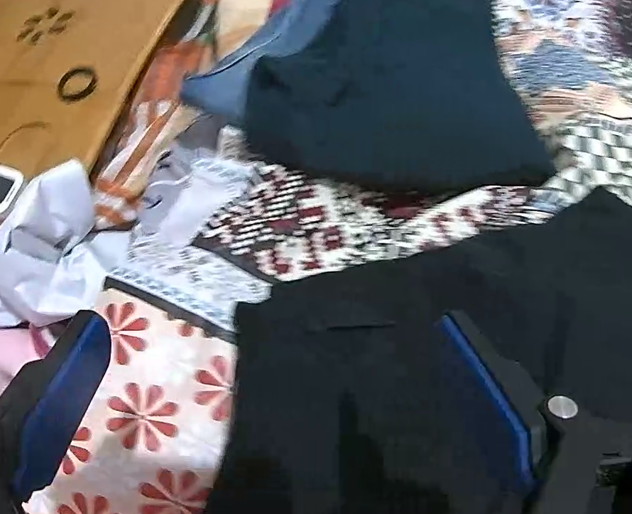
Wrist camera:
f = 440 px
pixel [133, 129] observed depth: 40.3 cm
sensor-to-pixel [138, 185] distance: 38.4 cm
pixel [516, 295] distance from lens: 21.4 cm
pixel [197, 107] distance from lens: 32.9 cm
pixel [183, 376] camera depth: 23.8 cm
